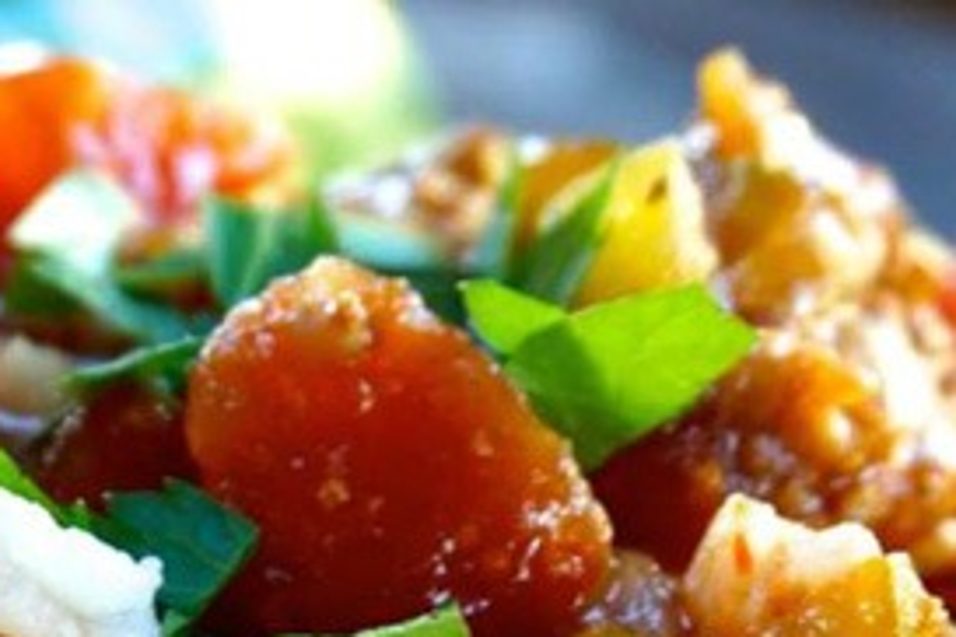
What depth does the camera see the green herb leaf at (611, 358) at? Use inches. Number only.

9.2

